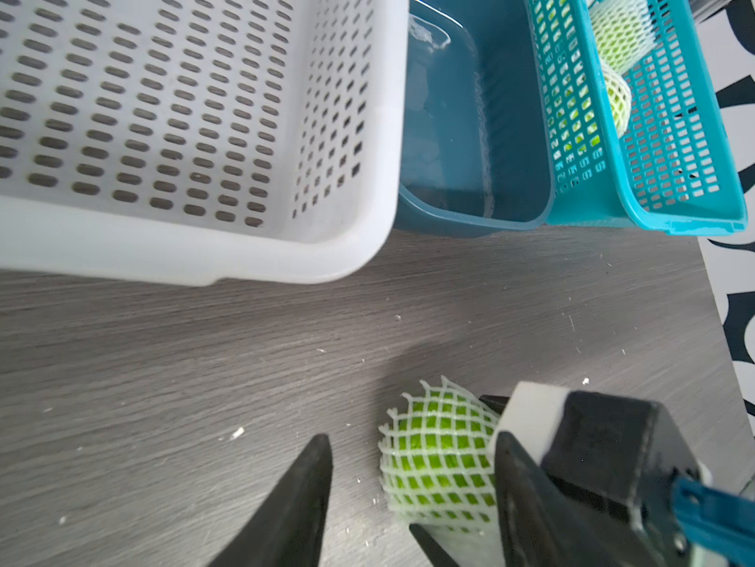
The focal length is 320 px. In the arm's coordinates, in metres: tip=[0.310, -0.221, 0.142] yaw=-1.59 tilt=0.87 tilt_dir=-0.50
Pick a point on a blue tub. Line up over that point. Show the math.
Blue tub: at (475, 178)
Spot straight below the gripper: (311, 408)
Error right in the picture ≈ 0.136 m
Error up in the picture ≈ 0.185 m
Picture right, in the arm's axes = (cos(yaw), sin(yaw)) = (cos(-1.59), sin(-1.59)) = (-0.019, -1.000)
Picture up, in the arm's axes = (-sin(yaw), cos(yaw)) = (1.000, -0.019)
Move = error right * picture right + error up * picture up = 0.136 * (-0.019, -1.000) + 0.185 * (1.000, -0.019) = (0.182, -0.140) m
Target = tip + move = (0.310, -0.221) + (0.182, -0.140) = (0.492, -0.361) m
Distance to move = sqrt(0.182^2 + (-0.140)^2) = 0.230 m
Lined up before the move (within 0.02 m)? 0.230 >= 0.02, so no
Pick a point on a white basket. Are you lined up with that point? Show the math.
White basket: at (173, 140)
Spot straight below the gripper: (311, 408)
Error right in the picture ≈ -0.095 m
Error up in the picture ≈ 0.146 m
Picture right, in the arm's axes = (cos(yaw), sin(yaw)) = (cos(-1.59), sin(-1.59)) = (-0.019, -1.000)
Picture up, in the arm's axes = (-sin(yaw), cos(yaw)) = (1.000, -0.019)
Move = error right * picture right + error up * picture up = -0.095 * (-0.019, -1.000) + 0.146 * (1.000, -0.019) = (0.148, 0.092) m
Target = tip + move = (0.310, -0.221) + (0.148, 0.092) = (0.458, -0.129) m
Distance to move = sqrt(0.148^2 + 0.092^2) = 0.174 m
Lined up (within 0.02 m)? 0.174 >= 0.02, so no
